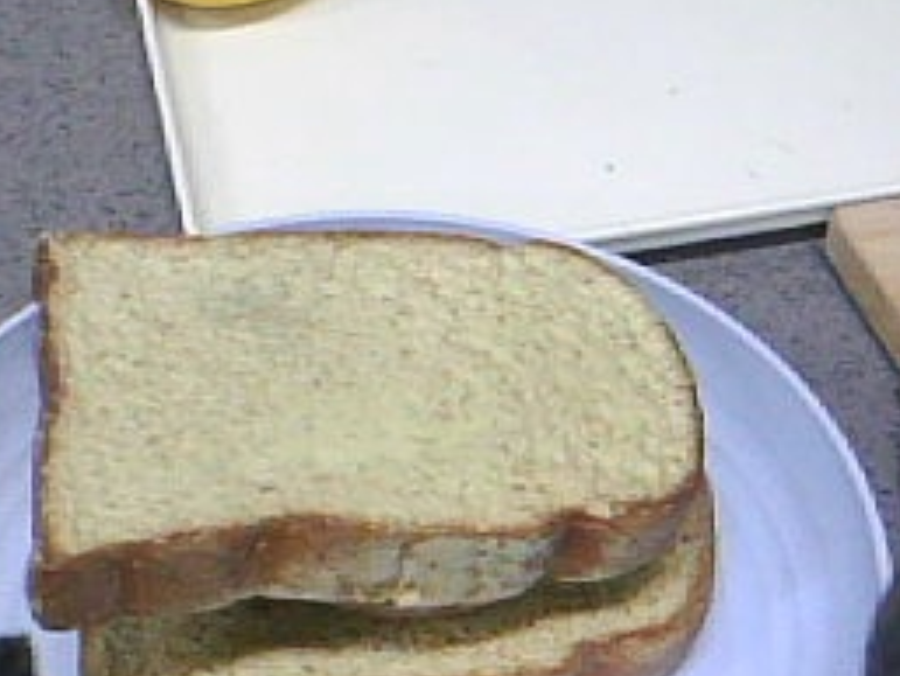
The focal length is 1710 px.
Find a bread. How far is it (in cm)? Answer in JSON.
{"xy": [369, 418], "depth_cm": 35.5}
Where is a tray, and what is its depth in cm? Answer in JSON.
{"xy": [744, 8], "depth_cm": 58.5}
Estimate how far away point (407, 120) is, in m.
0.533
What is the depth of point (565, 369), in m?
0.377
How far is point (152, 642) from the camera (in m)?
0.356
